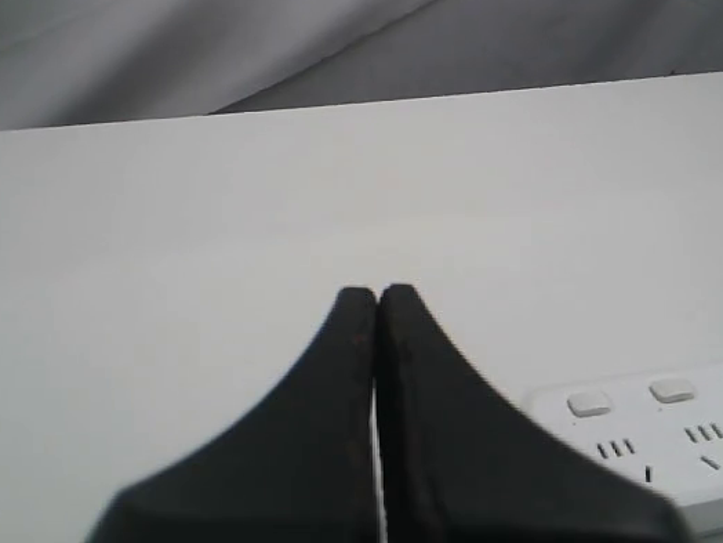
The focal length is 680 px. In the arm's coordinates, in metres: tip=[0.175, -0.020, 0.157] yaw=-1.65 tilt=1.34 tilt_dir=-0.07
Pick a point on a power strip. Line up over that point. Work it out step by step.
Power strip: pixel (708, 433)
Spot straight below the gripper: below the picture
Offset right in the picture ≈ 0.137 m
Offset up in the picture ≈ 0.101 m
Picture right, in the arm's axes = (cos(yaw), sin(yaw)) = (cos(-1.65), sin(-1.65)) = (-0.079, -0.997)
Picture up, in the arm's axes = (-sin(yaw), cos(yaw)) = (0.997, -0.079)
Move = offset right × picture right + offset up × picture up = 0.137 × (-0.079, -0.997) + 0.101 × (0.997, -0.079) = (0.090, -0.145) m
New position = tip + move = (0.175, -0.020) + (0.090, -0.145) = (0.265, -0.165) m
Distance to move = √(0.090² + (-0.145)²) = 0.171 m
Lined up already (within 0.02 m)? 0.171 ≥ 0.02, so no
